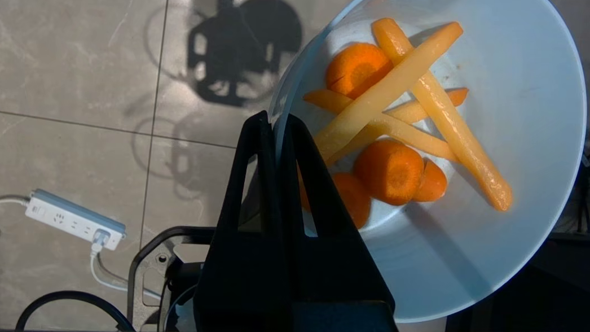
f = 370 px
Input: gripper aperture needed for the power strip? Reply in plain English.
Output: In reality, the power strip is 6.2 cm wide.
Input: So how long's the power strip? Reply in plain English.
Output: The overall length of the power strip works out to 21.1 cm.
